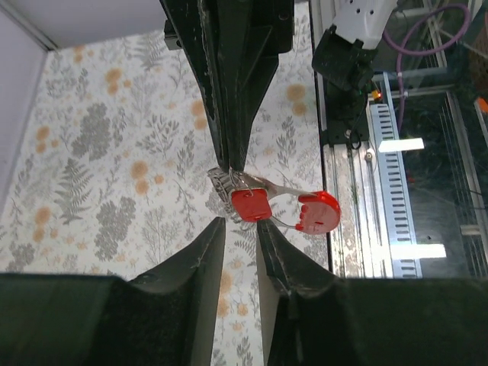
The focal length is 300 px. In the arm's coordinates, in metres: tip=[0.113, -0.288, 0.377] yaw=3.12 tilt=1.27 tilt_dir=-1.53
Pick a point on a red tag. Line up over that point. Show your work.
Red tag: pixel (253, 207)
Where the gripper would land: (288, 281)
Gap right in the image ≈ 0.005 m (as if seen from straight overhead; perspective puts the point's pixel left of the landing spot)
Gap up in the image ≈ 0.015 m
Image right, in the arm's axes = (cos(yaw), sin(yaw)) = (cos(3.12), sin(3.12)) = (-1.000, 0.022)
Image up, in the arm's axes = (-sin(yaw), cos(yaw)) = (-0.022, -1.000)
Move = gap right · image right + gap up · image up = 0.005 · (-1.000, 0.022) + 0.015 · (-0.022, -1.000) = (-0.005, -0.015) m
Target = tip + move = (0.113, -0.288) + (-0.005, -0.015) = (0.108, -0.303) m
Distance to move = √((-0.005)² + (-0.015)²) = 0.016 m
Lined up already (within 0.02 m)? 0.016 < 0.02, so yes
